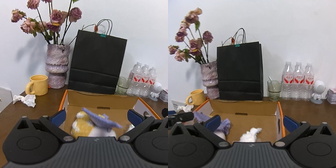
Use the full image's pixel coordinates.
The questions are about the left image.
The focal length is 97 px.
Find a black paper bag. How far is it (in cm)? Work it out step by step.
Location: (97, 62)
Opposite edges: (71, 58), (121, 68)
Apparent size = √((121 − 71)² + (68 − 58)²) = 51 px
Physical size ≈ 25.1 cm
Distance = focal length × physical size ÷ apparent size = 97 × 25.1 ÷ 51 = 47.7 cm
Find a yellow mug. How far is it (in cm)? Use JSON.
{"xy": [38, 85], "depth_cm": 38.4}
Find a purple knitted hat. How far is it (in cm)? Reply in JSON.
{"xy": [100, 120], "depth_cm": 19.9}
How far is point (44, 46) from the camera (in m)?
0.515
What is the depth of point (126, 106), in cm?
43.5
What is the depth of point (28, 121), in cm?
7.2
